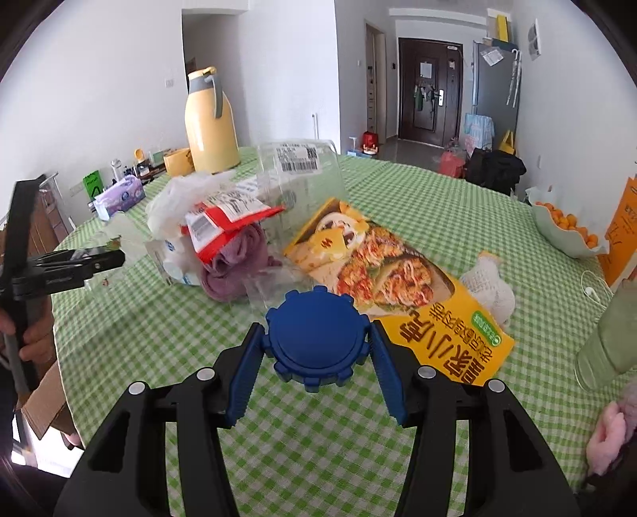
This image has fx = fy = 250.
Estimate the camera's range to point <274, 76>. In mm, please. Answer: Roughly 2509 millimetres from the viewpoint.
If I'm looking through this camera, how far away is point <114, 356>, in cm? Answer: About 18.9 centimetres.
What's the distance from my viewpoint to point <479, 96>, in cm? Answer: Depth: 176.5 centimetres.
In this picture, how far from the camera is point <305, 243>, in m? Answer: 0.234 metres, roughly.
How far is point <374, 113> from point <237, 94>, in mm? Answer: 2156 millimetres
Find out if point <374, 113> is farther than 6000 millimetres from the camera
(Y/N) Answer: N.
